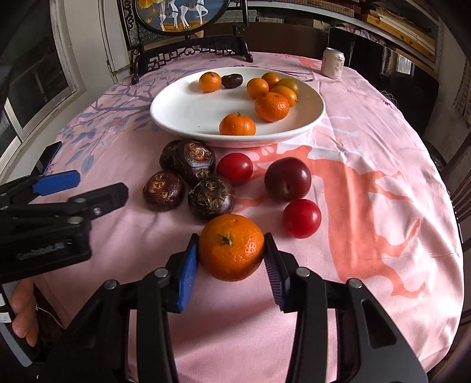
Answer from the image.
the big orange at <231, 242> breadth:
0.039 metres
